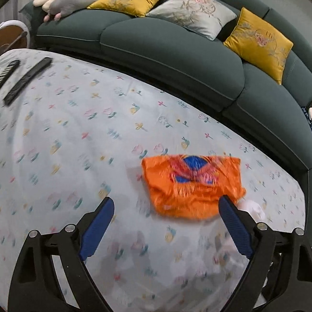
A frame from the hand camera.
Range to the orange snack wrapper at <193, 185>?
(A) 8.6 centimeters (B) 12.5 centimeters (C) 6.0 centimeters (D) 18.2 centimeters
D
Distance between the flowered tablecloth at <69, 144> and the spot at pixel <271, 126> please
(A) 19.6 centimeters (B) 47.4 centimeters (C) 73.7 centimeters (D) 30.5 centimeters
C
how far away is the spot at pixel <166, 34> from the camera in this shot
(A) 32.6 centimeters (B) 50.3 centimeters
B
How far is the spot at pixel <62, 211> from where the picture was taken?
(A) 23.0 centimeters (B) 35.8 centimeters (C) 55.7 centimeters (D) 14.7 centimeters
D
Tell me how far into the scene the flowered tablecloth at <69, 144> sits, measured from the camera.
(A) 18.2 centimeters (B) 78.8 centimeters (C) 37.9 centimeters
A
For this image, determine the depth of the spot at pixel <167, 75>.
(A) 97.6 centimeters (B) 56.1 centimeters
B
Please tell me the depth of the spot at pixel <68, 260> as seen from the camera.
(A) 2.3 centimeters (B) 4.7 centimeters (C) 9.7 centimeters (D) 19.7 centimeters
B
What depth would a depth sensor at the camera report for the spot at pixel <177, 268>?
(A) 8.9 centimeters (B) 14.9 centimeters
B
